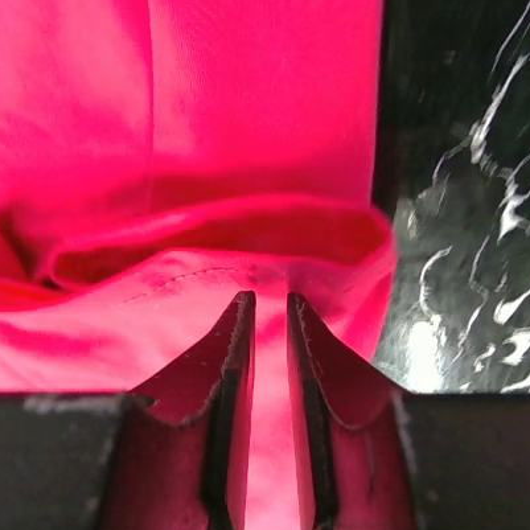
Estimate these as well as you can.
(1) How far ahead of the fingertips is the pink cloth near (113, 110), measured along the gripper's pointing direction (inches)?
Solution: Around 1.5 inches to go.
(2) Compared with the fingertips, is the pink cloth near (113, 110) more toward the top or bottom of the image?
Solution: The pink cloth near (113, 110) is closer to the top edge than the fingertips.
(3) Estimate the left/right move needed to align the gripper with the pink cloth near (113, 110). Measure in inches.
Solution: Probably 1.7 inches to the left.
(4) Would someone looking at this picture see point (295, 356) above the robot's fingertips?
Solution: No.
